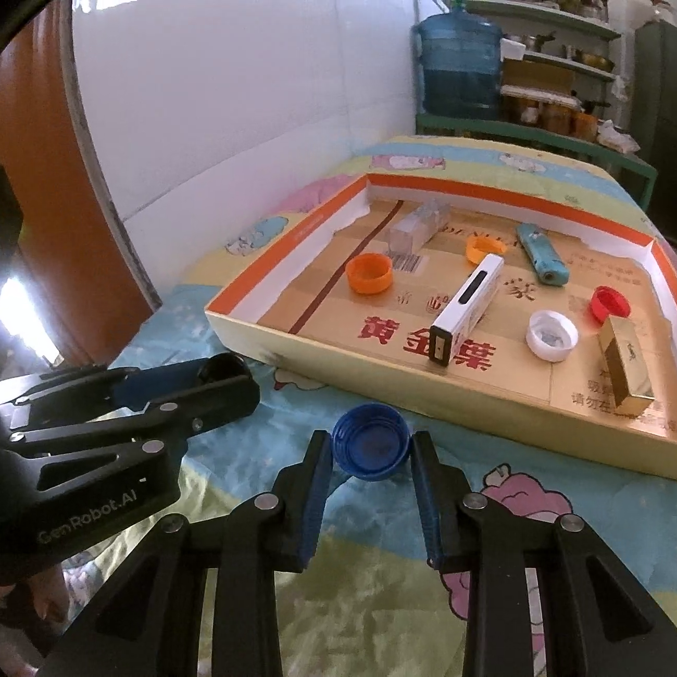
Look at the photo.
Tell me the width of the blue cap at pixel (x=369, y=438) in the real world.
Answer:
0.030m
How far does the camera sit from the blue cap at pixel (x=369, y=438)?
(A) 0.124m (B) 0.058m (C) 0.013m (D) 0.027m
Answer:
A
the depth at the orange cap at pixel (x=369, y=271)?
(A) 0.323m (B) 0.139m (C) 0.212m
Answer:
C
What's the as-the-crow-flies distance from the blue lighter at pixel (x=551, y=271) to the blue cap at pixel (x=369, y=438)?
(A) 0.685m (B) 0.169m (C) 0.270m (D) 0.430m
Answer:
B
